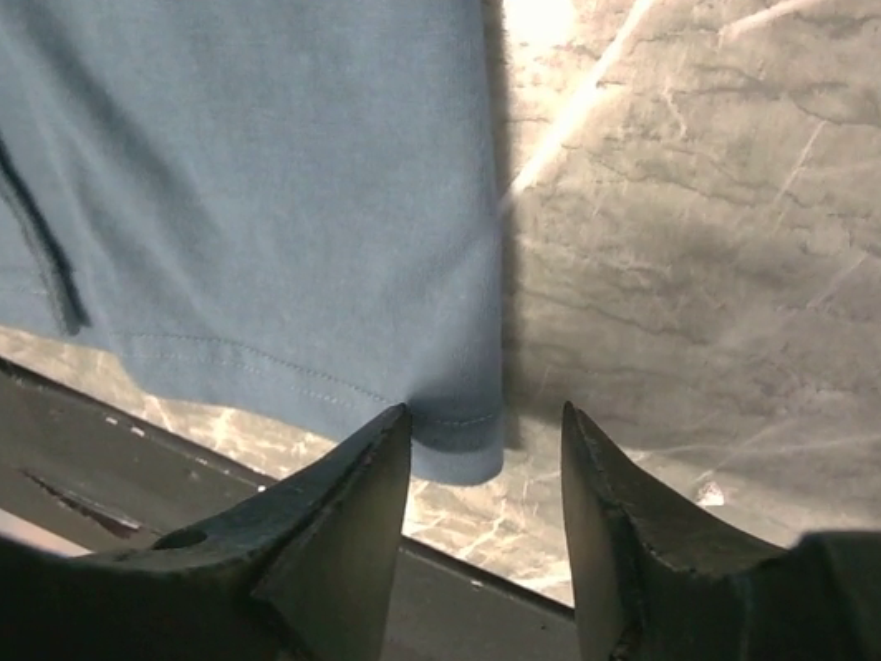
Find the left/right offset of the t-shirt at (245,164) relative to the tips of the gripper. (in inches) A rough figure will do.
Left by 2 inches
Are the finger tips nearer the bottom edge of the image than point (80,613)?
No
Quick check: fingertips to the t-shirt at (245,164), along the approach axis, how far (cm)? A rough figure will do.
3 centimetres
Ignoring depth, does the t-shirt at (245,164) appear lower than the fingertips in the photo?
No
